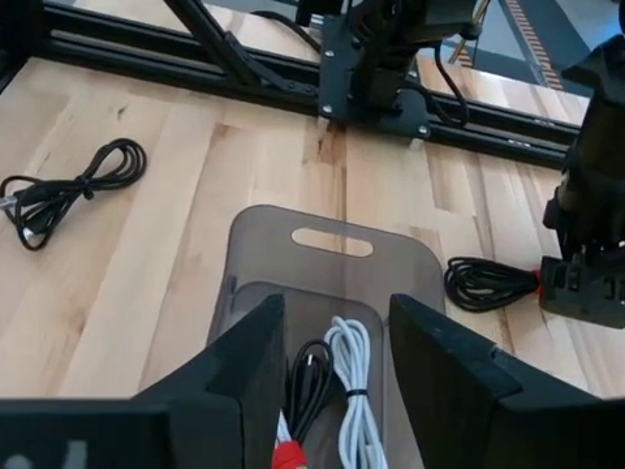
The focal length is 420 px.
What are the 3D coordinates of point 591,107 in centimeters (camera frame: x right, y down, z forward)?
(18.1, -8.2, 27.5)

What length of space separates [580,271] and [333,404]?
0.214 meters

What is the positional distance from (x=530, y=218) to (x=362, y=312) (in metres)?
0.235

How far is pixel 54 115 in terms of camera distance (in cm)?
38.6

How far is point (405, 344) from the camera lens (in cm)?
9.2

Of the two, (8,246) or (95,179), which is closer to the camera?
(8,246)

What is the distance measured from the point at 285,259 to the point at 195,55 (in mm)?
270

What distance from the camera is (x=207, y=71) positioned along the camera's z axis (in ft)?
1.473

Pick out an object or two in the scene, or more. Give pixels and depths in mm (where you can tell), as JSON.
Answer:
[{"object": "grey tray", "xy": [332, 254], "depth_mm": 360}, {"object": "white cable", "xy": [358, 378]}, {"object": "black cable", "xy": [310, 371]}]

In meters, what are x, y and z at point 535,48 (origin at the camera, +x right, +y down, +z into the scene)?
(1.322, -1.098, 2.506)

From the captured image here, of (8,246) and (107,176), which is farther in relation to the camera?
(107,176)

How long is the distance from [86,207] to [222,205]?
108mm

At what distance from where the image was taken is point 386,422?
0.950 ft

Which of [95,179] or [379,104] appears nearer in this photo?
[95,179]

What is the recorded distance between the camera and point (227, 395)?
0.187 ft

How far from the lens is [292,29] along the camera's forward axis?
553 mm

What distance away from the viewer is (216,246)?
34.2 cm

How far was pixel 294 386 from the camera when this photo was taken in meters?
0.280
